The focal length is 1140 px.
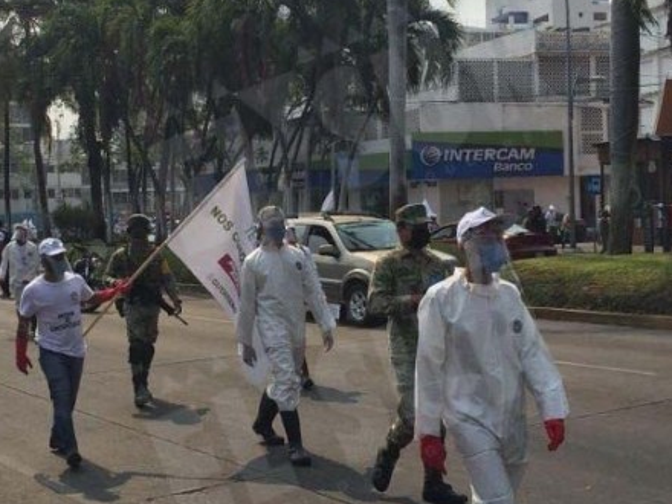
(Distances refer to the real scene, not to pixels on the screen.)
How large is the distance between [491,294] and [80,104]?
31721mm

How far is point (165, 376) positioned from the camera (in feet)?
39.2

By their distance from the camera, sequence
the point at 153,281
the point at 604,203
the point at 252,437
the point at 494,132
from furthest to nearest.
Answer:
the point at 494,132 → the point at 604,203 → the point at 153,281 → the point at 252,437

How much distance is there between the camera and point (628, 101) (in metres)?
19.9

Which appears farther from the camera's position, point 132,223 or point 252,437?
point 132,223

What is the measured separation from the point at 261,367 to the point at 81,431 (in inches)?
79.4

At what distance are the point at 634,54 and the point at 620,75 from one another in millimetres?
416

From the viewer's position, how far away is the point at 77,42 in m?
30.8

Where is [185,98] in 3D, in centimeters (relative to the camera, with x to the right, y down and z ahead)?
(-401, -410, 3030)

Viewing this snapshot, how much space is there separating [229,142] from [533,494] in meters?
25.0

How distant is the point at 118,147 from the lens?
50685 mm

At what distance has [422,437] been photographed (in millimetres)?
4676

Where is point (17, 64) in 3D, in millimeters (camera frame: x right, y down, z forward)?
(-9842, -5789, 34797)

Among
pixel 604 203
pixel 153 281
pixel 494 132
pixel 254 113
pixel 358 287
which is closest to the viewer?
pixel 153 281

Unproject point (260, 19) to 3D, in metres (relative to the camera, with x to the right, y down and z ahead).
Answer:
(-1.75, -5.38, 26.33)

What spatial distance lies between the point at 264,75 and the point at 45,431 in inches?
776

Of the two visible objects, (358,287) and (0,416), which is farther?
(358,287)

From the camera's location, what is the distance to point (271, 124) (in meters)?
28.7

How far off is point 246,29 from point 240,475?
2051 cm

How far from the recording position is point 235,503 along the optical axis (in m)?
6.75

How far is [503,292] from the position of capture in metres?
4.73

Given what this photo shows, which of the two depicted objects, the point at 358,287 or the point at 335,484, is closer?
the point at 335,484

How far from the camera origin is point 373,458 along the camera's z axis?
784 cm
